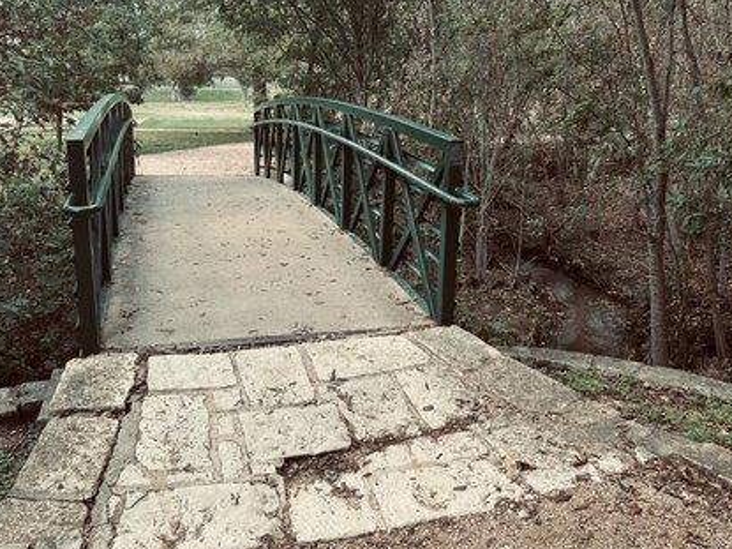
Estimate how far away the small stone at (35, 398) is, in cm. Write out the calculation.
Edge pixels: (33, 382), (33, 413)
Physical size ≈ 18.3 cm
Size in the image = 413 − 382 = 31 px
Focal length ≈ 690 px
Depth = focal length × physical size / size in the image = 690 × 18.3 / 31 = 407.3 cm
